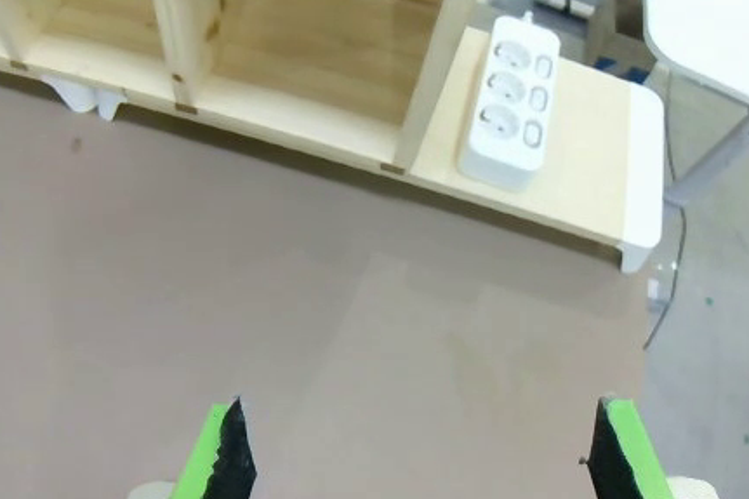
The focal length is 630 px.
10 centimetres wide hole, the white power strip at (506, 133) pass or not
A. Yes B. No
A
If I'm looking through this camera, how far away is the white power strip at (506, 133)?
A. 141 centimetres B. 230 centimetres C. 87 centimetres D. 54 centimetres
D
